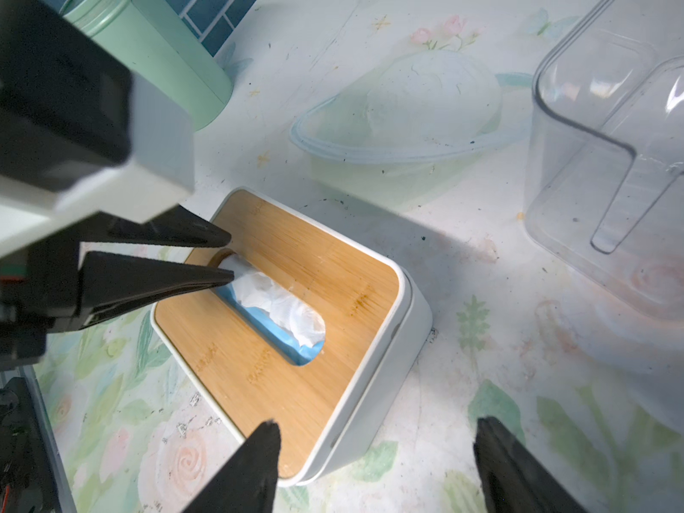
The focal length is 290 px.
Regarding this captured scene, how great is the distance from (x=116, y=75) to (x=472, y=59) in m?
0.313

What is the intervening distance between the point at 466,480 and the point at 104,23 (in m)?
0.529

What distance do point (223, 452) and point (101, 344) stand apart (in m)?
0.237

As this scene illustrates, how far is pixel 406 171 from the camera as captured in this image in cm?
26.6

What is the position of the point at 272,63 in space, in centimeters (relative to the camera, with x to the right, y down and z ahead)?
(-10.1, -27.2, 45.7)

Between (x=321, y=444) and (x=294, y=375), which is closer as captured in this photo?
(x=321, y=444)

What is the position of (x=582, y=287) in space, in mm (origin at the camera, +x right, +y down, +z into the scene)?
(154, 18, 169)

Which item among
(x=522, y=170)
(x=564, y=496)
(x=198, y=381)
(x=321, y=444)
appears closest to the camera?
(x=564, y=496)

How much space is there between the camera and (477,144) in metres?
0.243

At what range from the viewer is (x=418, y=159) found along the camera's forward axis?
0.870 feet

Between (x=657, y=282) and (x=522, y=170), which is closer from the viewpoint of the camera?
(x=657, y=282)

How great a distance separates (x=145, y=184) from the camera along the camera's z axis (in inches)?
3.02

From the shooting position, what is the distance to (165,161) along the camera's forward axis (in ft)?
0.255

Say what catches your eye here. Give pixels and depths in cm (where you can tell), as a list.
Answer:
- clear tub (666, 178)
- tissue box (378, 390): 16.2 cm

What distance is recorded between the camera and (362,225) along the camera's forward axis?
0.872 feet

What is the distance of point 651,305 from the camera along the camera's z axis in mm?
150

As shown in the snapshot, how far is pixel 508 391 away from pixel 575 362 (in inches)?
1.65

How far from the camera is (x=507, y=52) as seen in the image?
0.875 feet
